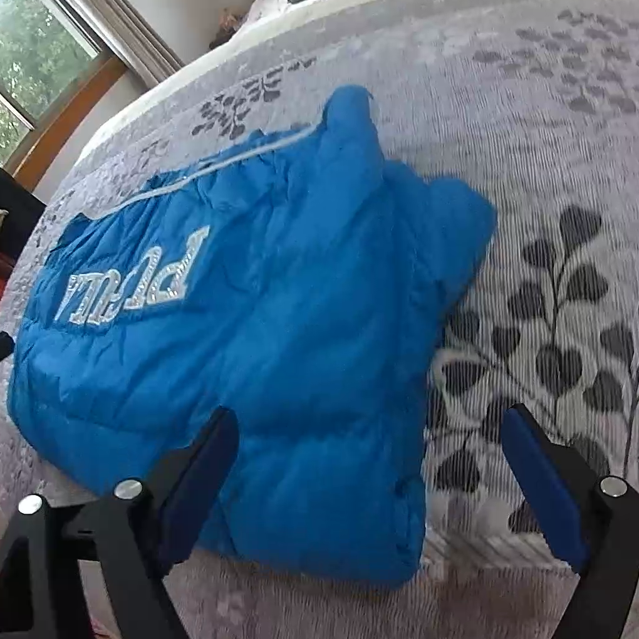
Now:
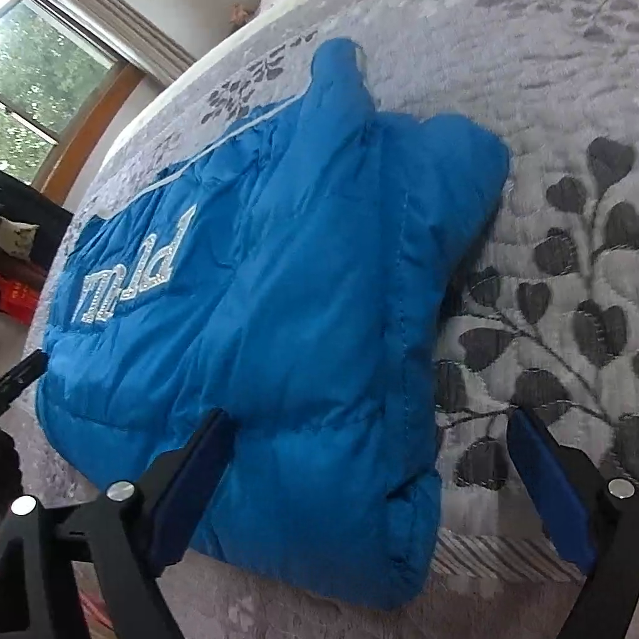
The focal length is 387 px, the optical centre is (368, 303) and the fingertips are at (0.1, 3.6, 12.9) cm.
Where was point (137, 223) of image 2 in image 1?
[131, 230]
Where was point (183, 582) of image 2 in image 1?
[174, 580]
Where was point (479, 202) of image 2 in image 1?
[471, 258]
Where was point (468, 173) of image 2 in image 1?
[465, 235]
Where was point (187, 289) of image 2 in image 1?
[203, 308]
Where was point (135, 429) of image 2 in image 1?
[150, 434]
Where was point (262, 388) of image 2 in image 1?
[290, 404]
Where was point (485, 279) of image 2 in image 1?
[467, 319]
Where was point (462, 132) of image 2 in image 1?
[461, 196]
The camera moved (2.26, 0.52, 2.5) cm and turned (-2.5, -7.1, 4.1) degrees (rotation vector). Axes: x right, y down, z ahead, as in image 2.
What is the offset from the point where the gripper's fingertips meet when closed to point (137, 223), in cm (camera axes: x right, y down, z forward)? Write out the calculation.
Same point in image 1: (131, 230)
Lens distortion: large, but it mostly cancels out here
Without the rotation = (131, 230) rotated by (2.5, 7.1, -4.1) degrees = (186, 232)
Parallax in x = 186 − 137 = 49 px
Pixels from centre = 186 − 368 = -182 px
Depth = (focal length × move right − pixels from centre × move ahead) ÷ parallax = (387 × 2.26 − (-182) × 2.5) ÷ 49 = (874.62 − (-455)) ÷ 49 = 1329.62 ÷ 49 = 27.1 cm
Right of the camera ≈ -19.0 cm
Down from the camera ≈ -6.5 cm
Offset = (right, down, depth) − fingertips = (-19.0, -6.5, 27.1) − (0.1, 3.6, 12.9) = (-19.1, -10.1, 14.2) cm
Would closing now pinch that exact spot? no
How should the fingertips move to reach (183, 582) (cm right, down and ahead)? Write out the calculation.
Same point in image 1: (174, 580)
Lens distortion: large, but it mostly cancels out here
Without the rotation = (174, 580) rotated by (2.5, 7.1, -4.1) degrees = (253, 553)
Parallax in x = 253 − 183 = 70 px
Pixels from centre = 253 − 368 = -115 px
Depth = (focal length × move right − pixels from centre × move ahead) ÷ parallax = (387 × 2.26 − (-115) × 2.5) ÷ 70 = (874.62 − (-287.5)) ÷ 70 = 1162.12 ÷ 70 = 16.6 cm
Right of the camera ≈ -11.1 cm
Down from the camera ≈ 16.7 cm
Offset = (right, down, depth) − fingertips = (-11.1, 16.7, 16.6) − (0.1, 3.6, 12.9) = (-11.2, 13.1, 3.7) cm
Would closing now pinch that exact spot? no
